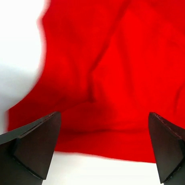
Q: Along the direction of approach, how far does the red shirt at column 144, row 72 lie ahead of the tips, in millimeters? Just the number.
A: 110
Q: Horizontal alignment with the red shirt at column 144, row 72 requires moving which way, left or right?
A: right
